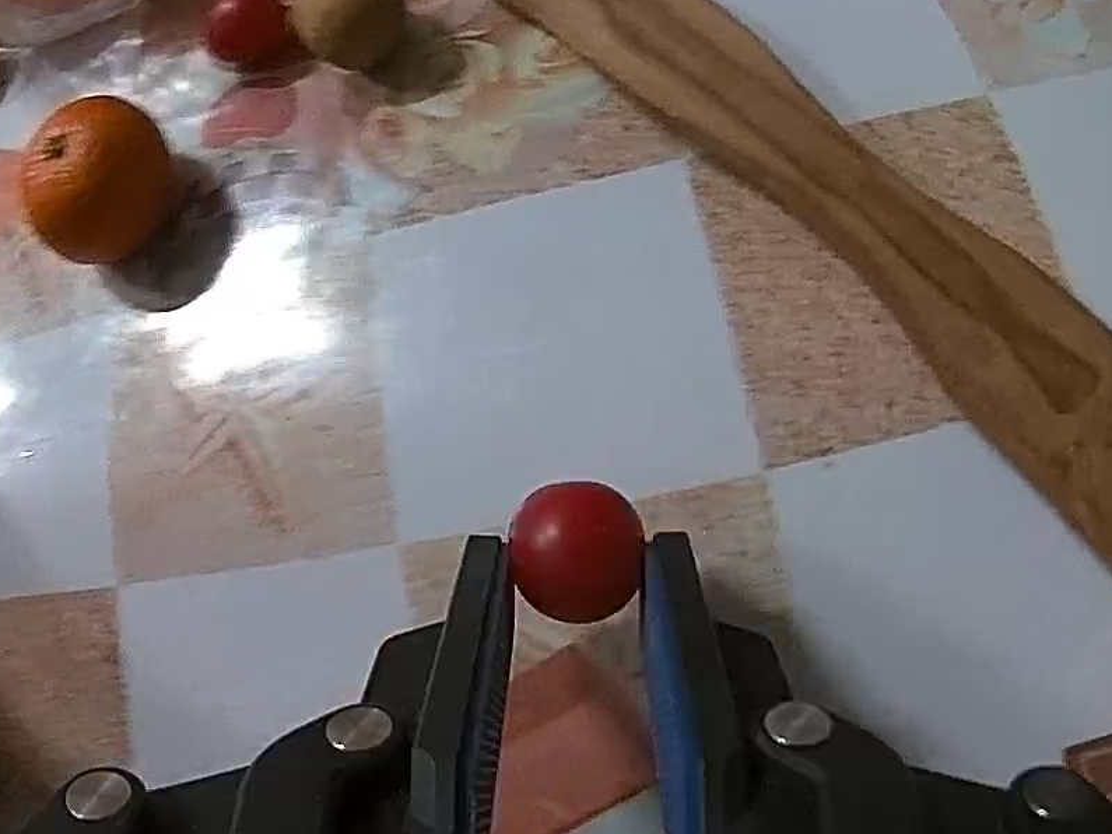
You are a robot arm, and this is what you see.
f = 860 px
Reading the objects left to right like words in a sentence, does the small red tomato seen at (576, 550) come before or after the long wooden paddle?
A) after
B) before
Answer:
B
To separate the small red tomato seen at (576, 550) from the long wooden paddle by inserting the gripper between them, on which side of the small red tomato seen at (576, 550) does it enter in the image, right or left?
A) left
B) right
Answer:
B
